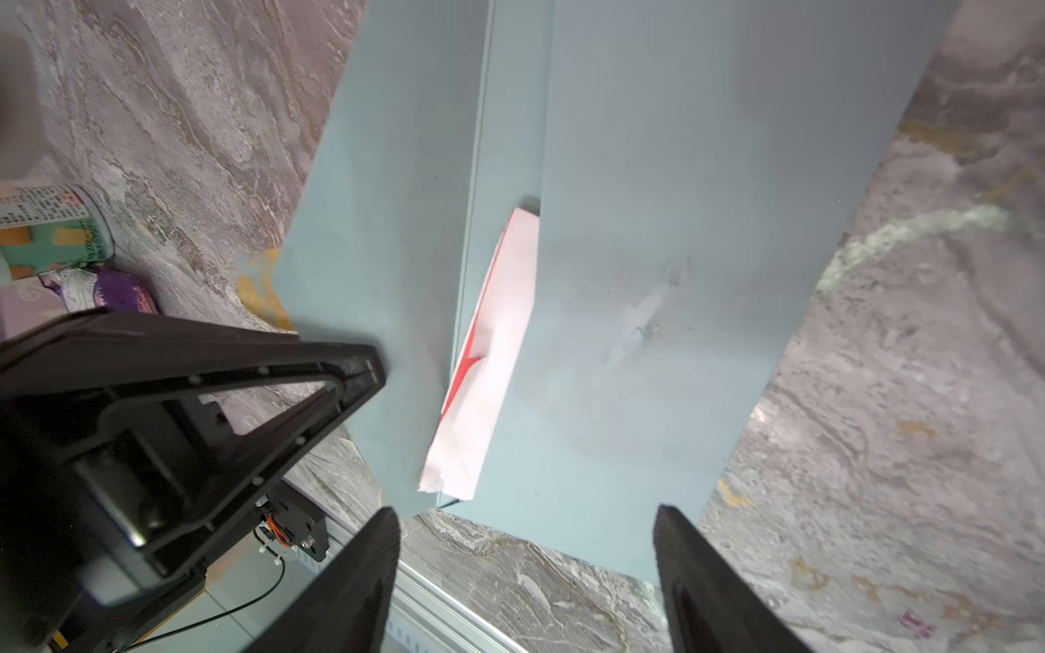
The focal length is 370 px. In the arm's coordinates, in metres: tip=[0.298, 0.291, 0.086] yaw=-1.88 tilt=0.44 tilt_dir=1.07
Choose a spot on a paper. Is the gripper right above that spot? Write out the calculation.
Paper: pixel (473, 402)
Going straight down, the gripper lands at: (593, 392)
Offset right in the image ≈ -0.049 m
Offset up in the image ≈ -0.009 m
Image right, in the arm's axes = (cos(yaw), sin(yaw)) = (cos(-1.88), sin(-1.88)) = (-0.304, -0.953)
Image up, in the arm's axes = (-sin(yaw), cos(yaw)) = (0.953, -0.304)
Move = offset right × image right + offset up × image up = -0.049 × (-0.304, -0.953) + (-0.009) × (0.953, -0.304) = (0.006, 0.049) m
Goal = tip + move = (0.298, 0.291) + (0.006, 0.049) = (0.304, 0.340) m
Distance to move = √(0.006² + 0.049²) = 0.049 m
Lined up (within 0.02 m)? 0.049 ≥ 0.02, so no
